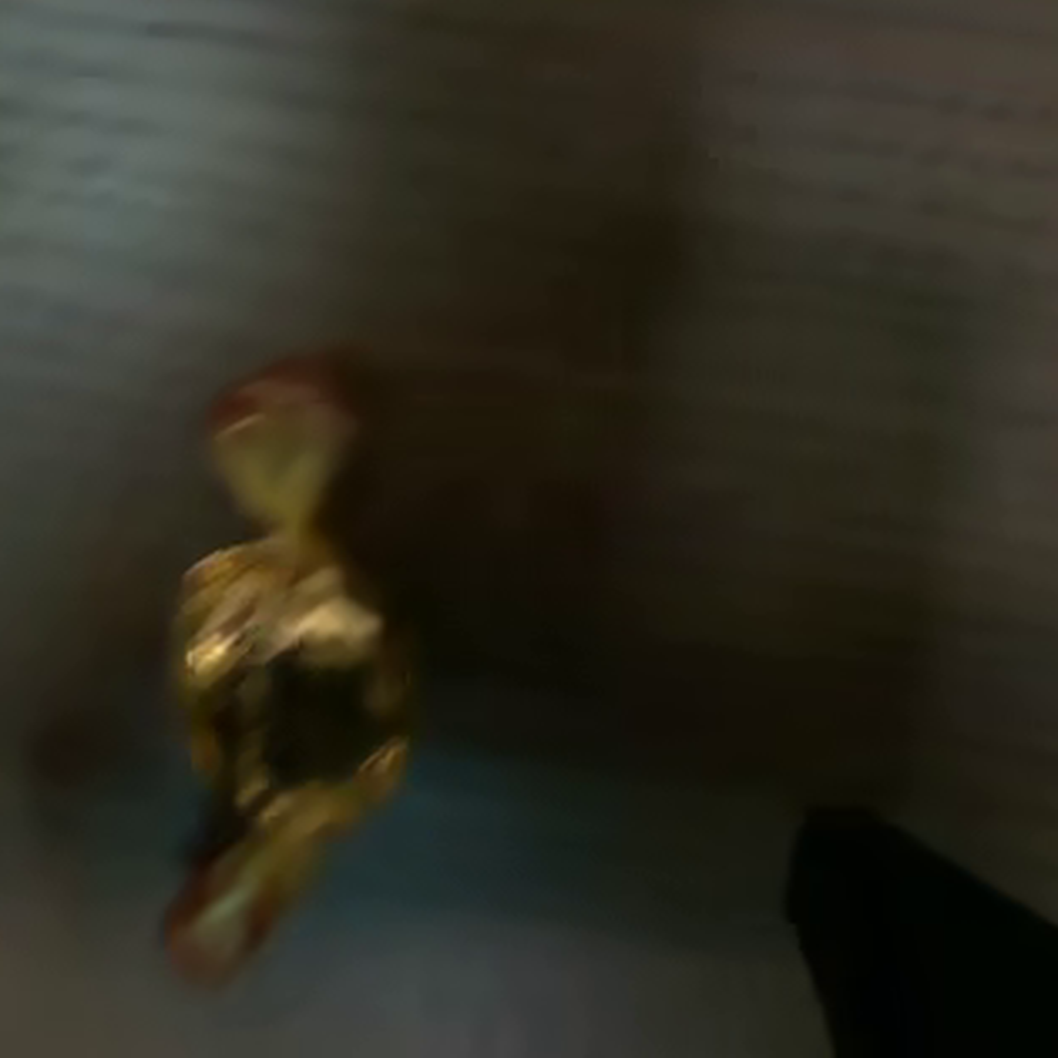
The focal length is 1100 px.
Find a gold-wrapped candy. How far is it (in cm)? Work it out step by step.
Position in the image: (280, 693)
Edge pixels: (171, 668), (410, 673)
Size in pixels = sqrt((410 - 171)^2 + (673 - 668)^2) = 239 px
Real size ≈ 2.1 cm
Depth = focal length * real size / size in pixels = 1100 * 2.1 / 239 = 9.7 cm
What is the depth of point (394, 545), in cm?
10.4
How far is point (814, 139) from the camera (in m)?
0.094
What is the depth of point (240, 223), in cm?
9.8
